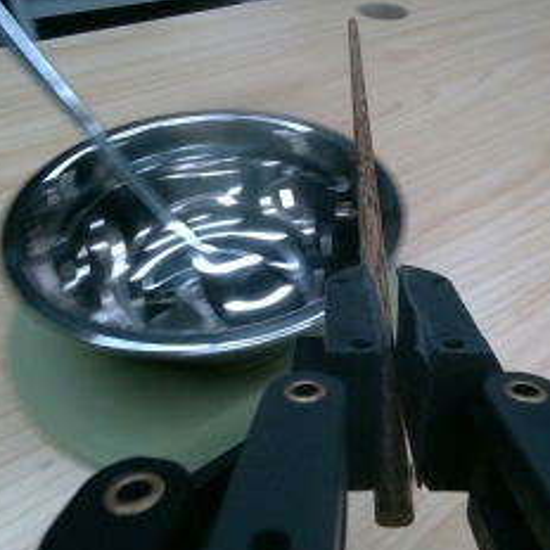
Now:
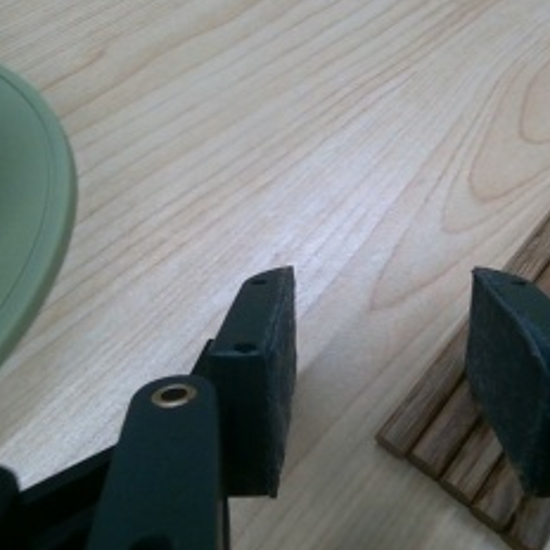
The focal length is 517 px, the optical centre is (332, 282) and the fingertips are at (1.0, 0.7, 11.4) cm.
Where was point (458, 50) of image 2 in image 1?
out of view
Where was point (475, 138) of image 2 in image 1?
out of view
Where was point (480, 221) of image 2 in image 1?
out of view
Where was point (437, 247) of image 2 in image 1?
out of view
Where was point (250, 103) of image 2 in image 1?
[508, 261]
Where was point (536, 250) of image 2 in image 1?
out of view
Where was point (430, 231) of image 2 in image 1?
out of view
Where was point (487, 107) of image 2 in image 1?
out of view
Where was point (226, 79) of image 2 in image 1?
[489, 243]
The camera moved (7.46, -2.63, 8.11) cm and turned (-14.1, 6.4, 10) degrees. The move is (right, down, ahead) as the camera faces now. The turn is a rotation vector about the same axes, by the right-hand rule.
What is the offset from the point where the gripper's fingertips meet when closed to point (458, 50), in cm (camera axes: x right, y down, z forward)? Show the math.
In image 1: out of view, so can't triangulate
Depth by eye: about 17.8 cm
Right of the camera = (x - centre x) * depth / focal length = (458 - 332) * 17.8 / 517 = 4.3 cm
Down from the camera = (y - centre y) * depth / focal length = (50 - 282) * 17.8 / 517 = -8.0 cm
From the fingertips = (right, down, depth) - fingertips = (4.3, -8.0, 17.8) - (1.0, 0.7, 11.4) = (3.3, -8.7, 6.4) cm
Would the fingertips close on that exact spot? no
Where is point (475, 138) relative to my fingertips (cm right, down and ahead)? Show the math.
In image 1: out of view, so can't triangulate
Depth by eye: about 15.6 cm
Right of the camera = (x - centre x) * depth / focal length = (475 - 332) * 15.6 / 517 = 4.3 cm
Down from the camera = (y - centre y) * depth / focal length = (138 - 282) * 15.6 / 517 = -4.3 cm
From the fingertips = (right, down, depth) - fingertips = (4.3, -4.3, 15.6) - (1.0, 0.7, 11.4) = (3.3, -5.0, 4.2) cm
Would the fingertips close on that exact spot? no
